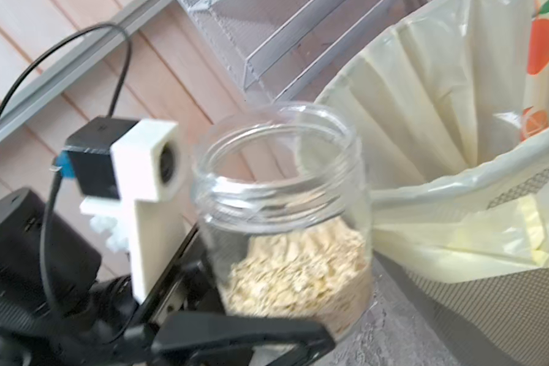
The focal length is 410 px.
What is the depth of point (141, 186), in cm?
19.7
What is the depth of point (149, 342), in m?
0.218
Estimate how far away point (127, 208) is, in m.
0.204
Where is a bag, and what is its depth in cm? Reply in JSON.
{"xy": [491, 108], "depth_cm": 42.0}
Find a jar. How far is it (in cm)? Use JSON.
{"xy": [283, 221], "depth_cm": 17.9}
